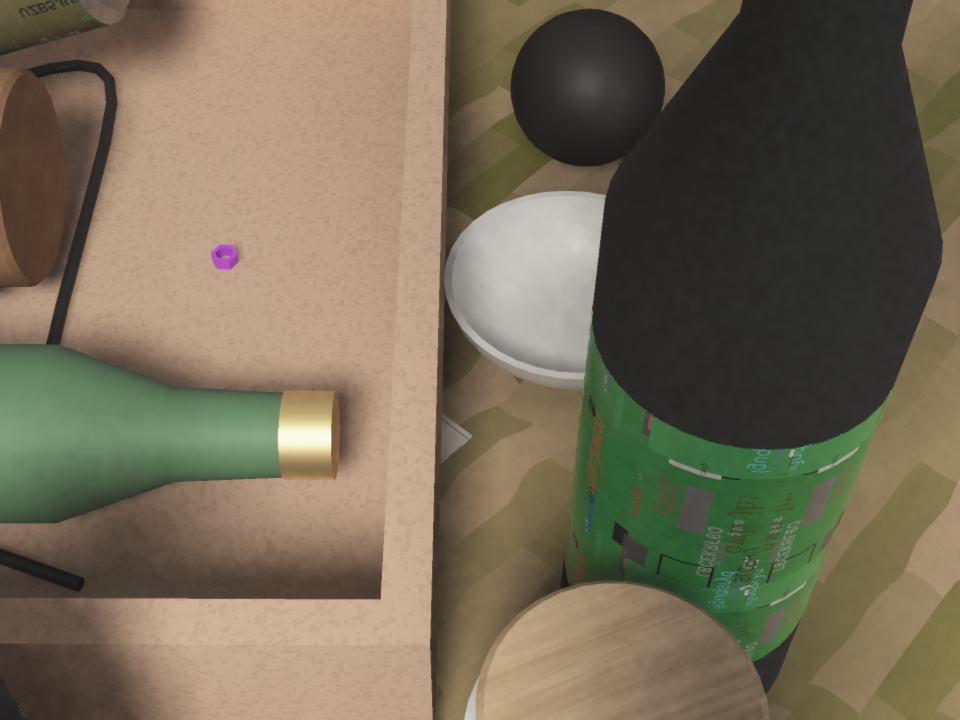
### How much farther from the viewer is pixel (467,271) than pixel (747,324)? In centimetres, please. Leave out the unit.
24.5

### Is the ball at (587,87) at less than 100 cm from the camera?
yes

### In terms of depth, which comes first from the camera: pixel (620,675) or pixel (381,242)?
pixel (620,675)

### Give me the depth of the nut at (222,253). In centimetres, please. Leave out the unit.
54.3

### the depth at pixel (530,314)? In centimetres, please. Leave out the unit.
52.5

